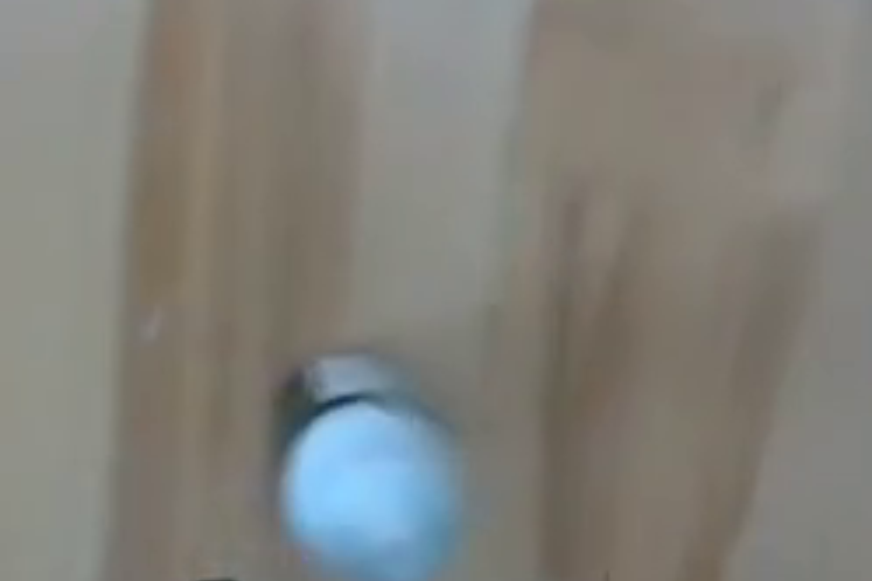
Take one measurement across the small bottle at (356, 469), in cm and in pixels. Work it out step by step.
Actual size ≈ 2.2 cm
Edges: (281, 469), (460, 469)
Size in the image = 460 − 281 = 179 px
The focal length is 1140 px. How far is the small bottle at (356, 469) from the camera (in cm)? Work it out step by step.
Depth = focal length × actual size ÷ size in the image = 1140 × 2.2 ÷ 179 = 14.0 cm
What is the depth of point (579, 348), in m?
0.151
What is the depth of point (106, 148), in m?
0.138
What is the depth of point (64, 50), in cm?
13.4
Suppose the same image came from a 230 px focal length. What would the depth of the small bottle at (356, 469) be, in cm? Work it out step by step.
Depth = focal length × actual size ÷ size in the image = 230 × 2.2 ÷ 179 = 2.8 cm
